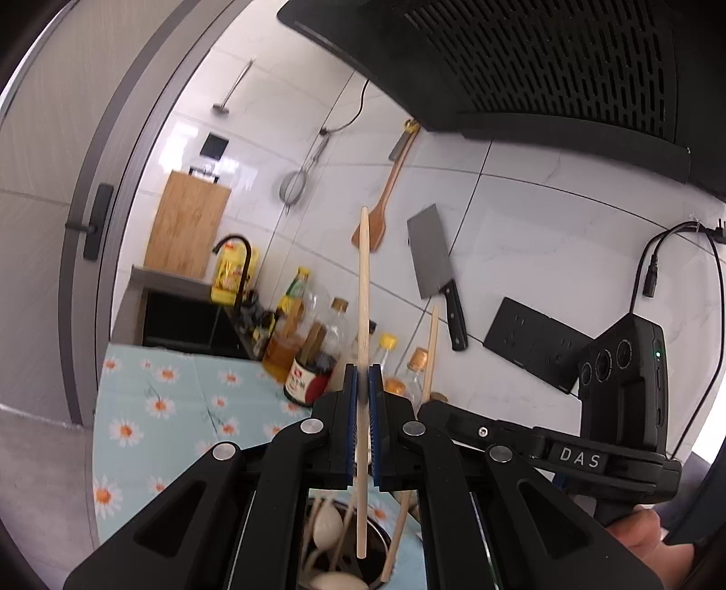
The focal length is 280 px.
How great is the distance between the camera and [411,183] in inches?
24.13

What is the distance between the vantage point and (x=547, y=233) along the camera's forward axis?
38.2 centimetres

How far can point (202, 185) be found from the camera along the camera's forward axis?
2.695ft

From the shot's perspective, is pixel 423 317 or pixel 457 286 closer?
pixel 457 286

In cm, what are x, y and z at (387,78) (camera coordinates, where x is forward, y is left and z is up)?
(41.5, -4.4, 43.6)

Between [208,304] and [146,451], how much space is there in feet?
2.454

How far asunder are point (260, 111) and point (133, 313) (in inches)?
32.89

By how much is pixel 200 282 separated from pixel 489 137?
105.6cm

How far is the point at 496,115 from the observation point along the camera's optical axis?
1.296ft

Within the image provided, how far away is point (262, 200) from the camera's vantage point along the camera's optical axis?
3.302 feet

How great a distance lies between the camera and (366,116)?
0.803m

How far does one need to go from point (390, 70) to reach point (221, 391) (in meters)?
0.726

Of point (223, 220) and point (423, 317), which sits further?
point (223, 220)

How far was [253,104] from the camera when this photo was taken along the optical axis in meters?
0.802

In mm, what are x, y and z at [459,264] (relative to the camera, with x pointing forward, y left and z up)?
(495, -175, 72)

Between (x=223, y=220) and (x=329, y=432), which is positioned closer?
(x=329, y=432)

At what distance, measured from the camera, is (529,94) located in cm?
30.5

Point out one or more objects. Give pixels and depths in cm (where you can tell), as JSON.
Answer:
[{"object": "cleaver", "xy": [431, 254], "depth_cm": 52.8}, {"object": "wooden chopstick", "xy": [363, 291]}, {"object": "metal utensil cup", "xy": [381, 541], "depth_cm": 18.2}]
